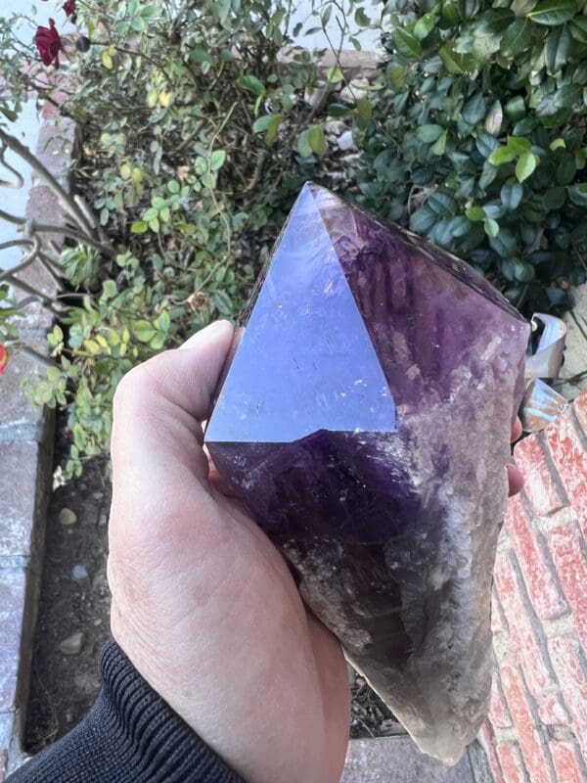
Actual length of the red rose near <48, 43>, please.
0.2 feet.

What's the range from the camera to the red rose near <48, 43>?
4.3 feet.

